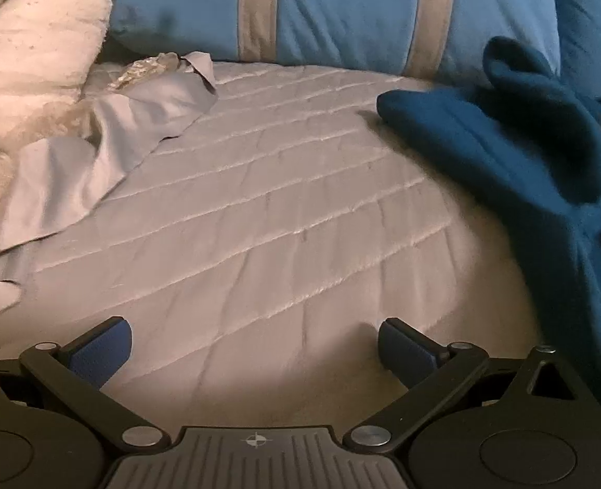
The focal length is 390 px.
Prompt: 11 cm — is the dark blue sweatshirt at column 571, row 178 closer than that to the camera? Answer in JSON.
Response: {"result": false}

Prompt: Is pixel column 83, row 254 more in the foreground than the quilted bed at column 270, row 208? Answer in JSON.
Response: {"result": true}

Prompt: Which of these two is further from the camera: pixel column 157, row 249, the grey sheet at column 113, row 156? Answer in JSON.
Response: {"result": "grey sheet at column 113, row 156"}

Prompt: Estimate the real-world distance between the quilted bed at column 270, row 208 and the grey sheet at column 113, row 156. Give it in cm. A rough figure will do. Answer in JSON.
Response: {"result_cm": 11}

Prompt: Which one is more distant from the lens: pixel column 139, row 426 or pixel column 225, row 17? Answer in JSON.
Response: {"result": "pixel column 225, row 17"}

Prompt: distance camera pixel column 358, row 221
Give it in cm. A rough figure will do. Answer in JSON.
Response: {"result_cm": 22}

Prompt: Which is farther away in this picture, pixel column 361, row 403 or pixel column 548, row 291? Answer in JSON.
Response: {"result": "pixel column 548, row 291"}

